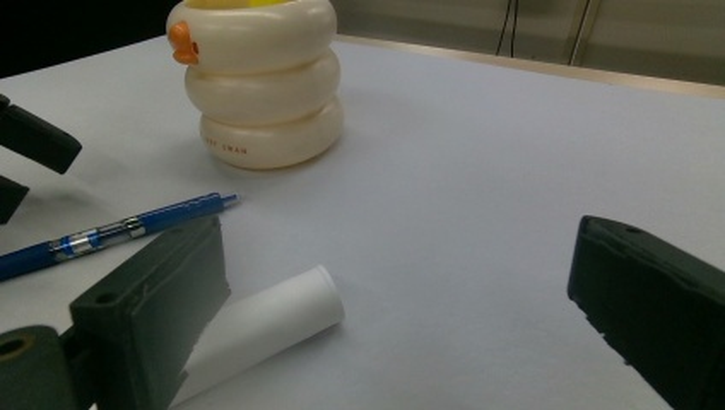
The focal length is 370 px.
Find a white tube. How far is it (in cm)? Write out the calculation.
Pixel: (276, 318)
Edges: (234, 304), (261, 359)
Size in pixels = √((261 - 234)² + (359 - 304)²) = 61 px
Real size ≈ 2.3 cm
Depth = focal length · real size / size in pixels = 370 · 2.3 / 61 = 14.0 cm
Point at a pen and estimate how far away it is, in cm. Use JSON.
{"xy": [52, 251], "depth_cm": 18.6}
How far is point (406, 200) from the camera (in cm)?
21.9
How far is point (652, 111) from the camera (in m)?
0.294
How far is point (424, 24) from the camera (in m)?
1.455
